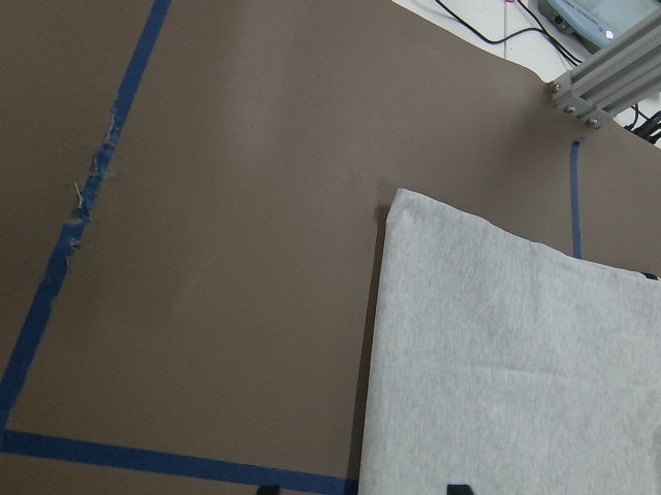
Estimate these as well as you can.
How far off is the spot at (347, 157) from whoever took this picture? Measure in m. About 0.363 m.
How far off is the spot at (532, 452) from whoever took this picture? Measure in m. About 0.351 m.
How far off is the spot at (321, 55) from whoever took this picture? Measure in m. About 0.380 m.
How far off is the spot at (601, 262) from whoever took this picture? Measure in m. About 0.450 m.
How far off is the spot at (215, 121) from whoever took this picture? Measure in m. About 0.324 m.
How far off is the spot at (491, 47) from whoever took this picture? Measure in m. About 0.650 m.
